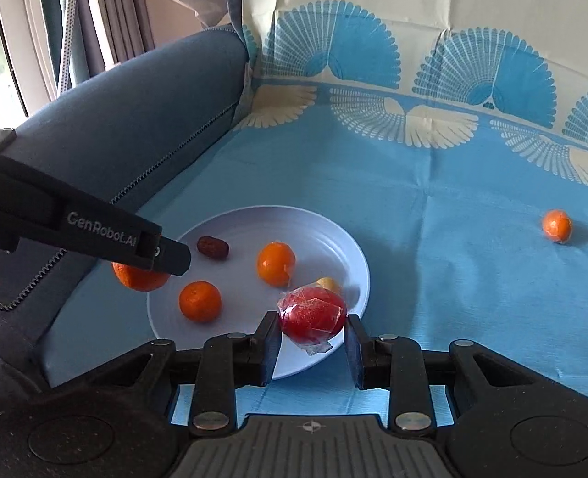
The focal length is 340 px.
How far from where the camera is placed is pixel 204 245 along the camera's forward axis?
338 millimetres

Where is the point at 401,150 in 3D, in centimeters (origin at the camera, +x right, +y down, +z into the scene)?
(15.6, -13.0, 47.5)

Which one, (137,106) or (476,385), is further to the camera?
(137,106)

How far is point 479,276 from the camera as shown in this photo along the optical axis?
30.3 centimetres

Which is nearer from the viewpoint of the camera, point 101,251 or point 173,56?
point 101,251

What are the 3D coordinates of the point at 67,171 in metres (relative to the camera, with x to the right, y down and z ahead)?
(-0.252, -0.074, 0.315)

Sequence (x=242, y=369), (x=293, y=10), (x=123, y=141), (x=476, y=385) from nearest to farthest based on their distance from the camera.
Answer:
1. (x=476, y=385)
2. (x=242, y=369)
3. (x=123, y=141)
4. (x=293, y=10)

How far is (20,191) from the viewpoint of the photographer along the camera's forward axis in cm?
6.8

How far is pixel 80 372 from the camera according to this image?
9.89 inches

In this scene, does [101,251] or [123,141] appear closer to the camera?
[101,251]

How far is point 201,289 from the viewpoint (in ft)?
0.934

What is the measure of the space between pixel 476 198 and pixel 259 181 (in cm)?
28.1

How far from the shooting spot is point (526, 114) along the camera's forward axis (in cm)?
48.8

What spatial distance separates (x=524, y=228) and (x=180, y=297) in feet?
1.247

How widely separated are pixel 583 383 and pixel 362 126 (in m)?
0.478

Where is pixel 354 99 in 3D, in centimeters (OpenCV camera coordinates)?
(10.9, -25.7, 58.8)

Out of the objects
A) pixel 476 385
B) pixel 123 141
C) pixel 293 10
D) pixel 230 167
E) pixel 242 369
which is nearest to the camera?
pixel 476 385

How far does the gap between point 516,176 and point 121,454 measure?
519 millimetres

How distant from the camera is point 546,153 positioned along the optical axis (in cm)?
44.7

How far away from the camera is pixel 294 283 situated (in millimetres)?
311

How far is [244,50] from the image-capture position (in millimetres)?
590

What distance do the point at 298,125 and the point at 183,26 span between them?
2.083ft

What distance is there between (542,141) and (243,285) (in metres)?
0.551
